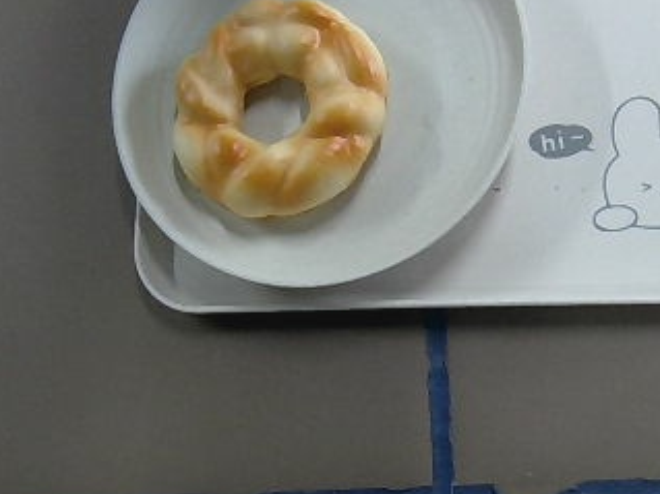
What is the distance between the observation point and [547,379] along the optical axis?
418 millimetres

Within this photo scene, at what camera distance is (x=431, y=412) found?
42.8 centimetres

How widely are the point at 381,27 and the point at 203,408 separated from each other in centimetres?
20.3

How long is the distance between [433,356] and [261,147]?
12.4 cm

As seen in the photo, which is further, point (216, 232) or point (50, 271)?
point (50, 271)

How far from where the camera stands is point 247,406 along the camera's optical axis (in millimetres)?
452

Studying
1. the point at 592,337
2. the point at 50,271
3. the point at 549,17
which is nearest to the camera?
the point at 592,337

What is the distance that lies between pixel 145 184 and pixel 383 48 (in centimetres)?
13.1

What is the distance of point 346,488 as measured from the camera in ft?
1.410

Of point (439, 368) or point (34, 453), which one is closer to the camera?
point (439, 368)

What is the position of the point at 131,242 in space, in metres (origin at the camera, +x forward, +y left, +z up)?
(0.490, 0.099, 0.002)

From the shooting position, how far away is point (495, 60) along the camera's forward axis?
1.473ft

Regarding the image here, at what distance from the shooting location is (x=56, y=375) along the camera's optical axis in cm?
48.2

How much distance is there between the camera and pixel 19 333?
49.3 centimetres

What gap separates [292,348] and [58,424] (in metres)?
0.125

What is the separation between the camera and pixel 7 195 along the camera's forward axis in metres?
0.515

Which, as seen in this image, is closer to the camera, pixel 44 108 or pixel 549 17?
pixel 549 17

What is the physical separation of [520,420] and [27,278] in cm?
26.0

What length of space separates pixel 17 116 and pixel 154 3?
10.2 centimetres

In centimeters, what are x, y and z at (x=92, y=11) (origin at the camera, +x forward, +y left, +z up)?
(53.0, 12.5, 12.4)

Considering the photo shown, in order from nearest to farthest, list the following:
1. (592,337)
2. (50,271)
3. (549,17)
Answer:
1. (592,337)
2. (549,17)
3. (50,271)

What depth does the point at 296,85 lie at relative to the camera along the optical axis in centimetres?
47.5

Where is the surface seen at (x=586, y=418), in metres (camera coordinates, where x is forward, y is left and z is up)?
(0.410, -0.113, -0.075)
